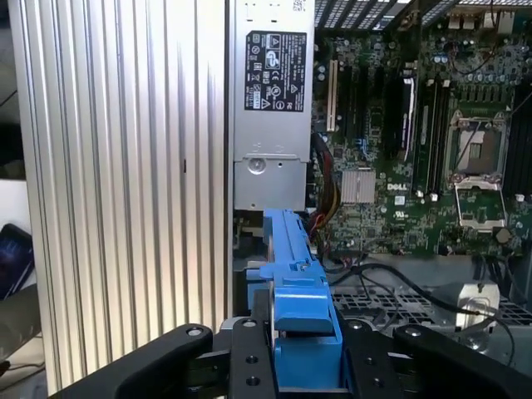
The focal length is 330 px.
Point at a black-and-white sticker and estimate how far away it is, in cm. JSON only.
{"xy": [276, 54], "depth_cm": 28.0}
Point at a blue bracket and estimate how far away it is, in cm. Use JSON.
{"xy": [307, 347], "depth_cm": 10.5}
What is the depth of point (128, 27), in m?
0.44
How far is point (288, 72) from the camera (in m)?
0.28
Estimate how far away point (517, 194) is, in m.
0.44
